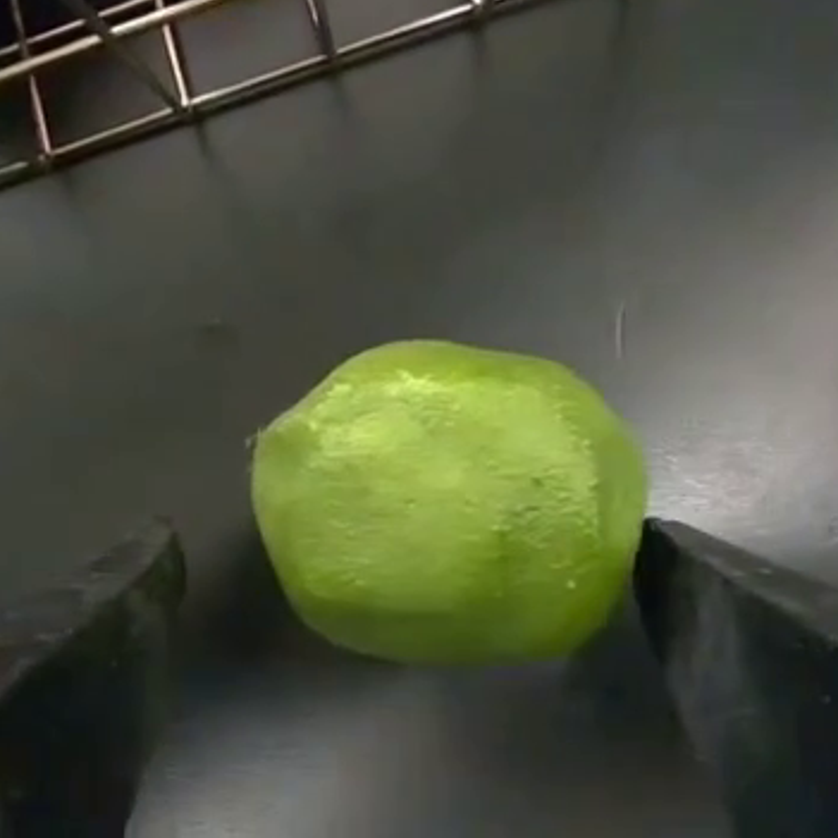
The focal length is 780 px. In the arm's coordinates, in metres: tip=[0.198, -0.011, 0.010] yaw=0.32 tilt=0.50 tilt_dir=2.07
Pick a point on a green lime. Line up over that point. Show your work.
Green lime: pixel (445, 497)
Spot straight below the gripper: (415, 550)
Gap right in the picture ~ 0.004 m
Gap up in the picture ~ 0.006 m
Picture right, in the arm's axes = (cos(yaw), sin(yaw)) = (cos(0.32), sin(0.32)) = (0.949, 0.315)
Picture up, in the arm's axes = (-sin(yaw), cos(yaw)) = (-0.315, 0.949)
Move = gap right * picture right + gap up * picture up = 0.004 * (0.949, 0.315) + 0.006 * (-0.315, 0.949) = (0.002, 0.007) m
Goal = tip + move = (0.198, -0.011) + (0.002, 0.007) = (0.200, -0.004) m
Length of the move = sqrt(0.002**2 + 0.007**2) = 0.007 m
Lined up before moving (within 0.02 m)? 0.007 < 0.02, so yes
